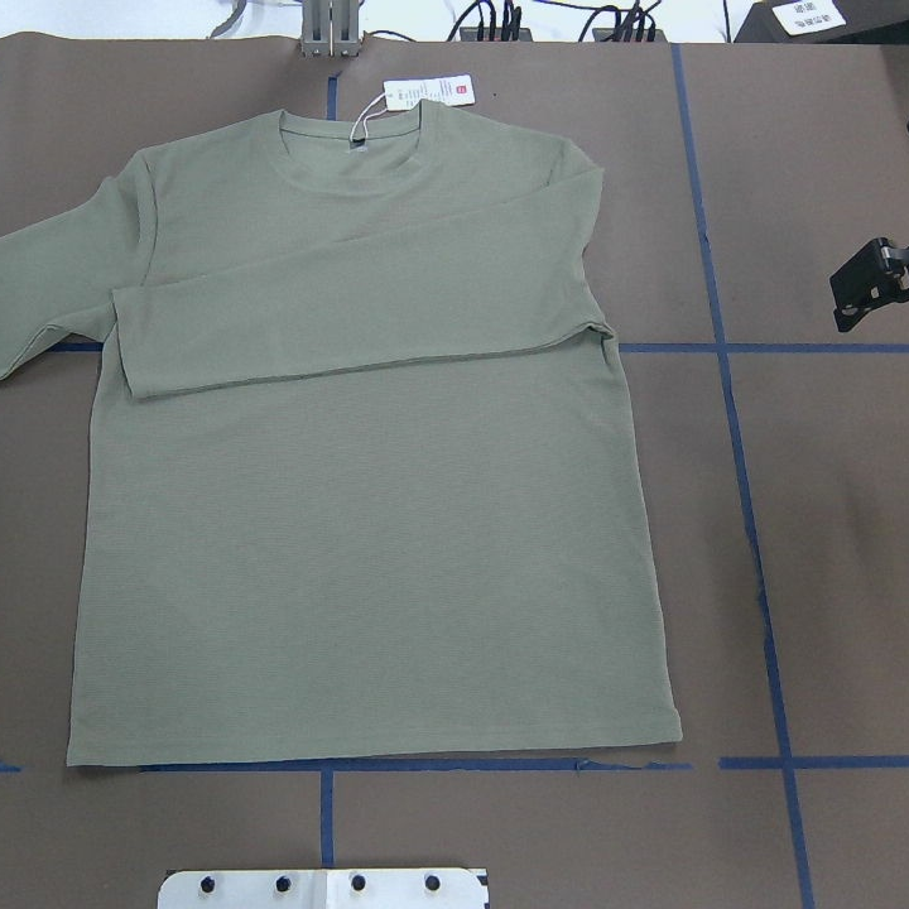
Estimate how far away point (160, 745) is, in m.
0.757
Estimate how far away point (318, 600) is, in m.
0.804
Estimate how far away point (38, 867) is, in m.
0.730
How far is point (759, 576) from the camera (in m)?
0.820
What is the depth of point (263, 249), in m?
0.937
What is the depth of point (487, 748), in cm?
76.0
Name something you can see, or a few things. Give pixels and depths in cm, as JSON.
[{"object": "aluminium frame post", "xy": [327, 28], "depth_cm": 98.9}, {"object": "white paper hang tag", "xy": [452, 89], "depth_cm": 101.8}]
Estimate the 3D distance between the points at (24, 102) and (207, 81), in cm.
20.6
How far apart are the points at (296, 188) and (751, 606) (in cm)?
62.5
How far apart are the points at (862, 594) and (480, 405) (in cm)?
39.3
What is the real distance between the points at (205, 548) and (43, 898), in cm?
31.4
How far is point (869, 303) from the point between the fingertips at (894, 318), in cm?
7.1
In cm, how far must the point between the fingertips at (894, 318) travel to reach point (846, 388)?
17.0
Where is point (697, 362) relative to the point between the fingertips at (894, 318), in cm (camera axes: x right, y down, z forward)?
-10.0, 2.0, 16.4
